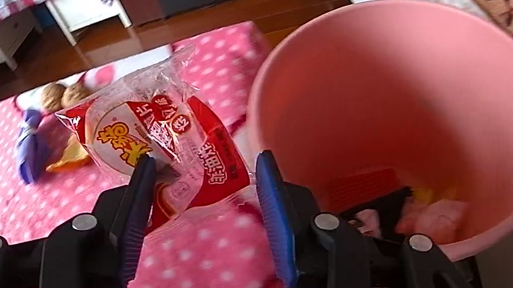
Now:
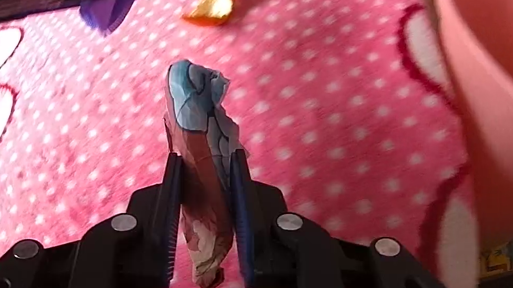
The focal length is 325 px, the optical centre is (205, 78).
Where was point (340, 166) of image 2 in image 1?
[169, 285]
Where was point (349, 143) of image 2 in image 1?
[176, 265]
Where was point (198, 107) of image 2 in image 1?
hidden
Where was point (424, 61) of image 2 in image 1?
hidden
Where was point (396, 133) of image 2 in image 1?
[213, 254]
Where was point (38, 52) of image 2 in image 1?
out of view
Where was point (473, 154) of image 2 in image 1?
hidden
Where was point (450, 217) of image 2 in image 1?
out of view
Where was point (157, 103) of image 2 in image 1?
hidden
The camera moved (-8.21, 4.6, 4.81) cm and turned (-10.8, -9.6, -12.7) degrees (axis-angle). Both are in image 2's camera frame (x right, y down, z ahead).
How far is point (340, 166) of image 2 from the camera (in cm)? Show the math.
Same point in image 1: (169, 285)
Lens distortion: too large to triangulate
Depth ≈ 14.6 cm
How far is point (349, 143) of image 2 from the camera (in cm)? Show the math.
Same point in image 1: (176, 265)
Lens distortion: too large to triangulate
Depth ≈ 15.3 cm
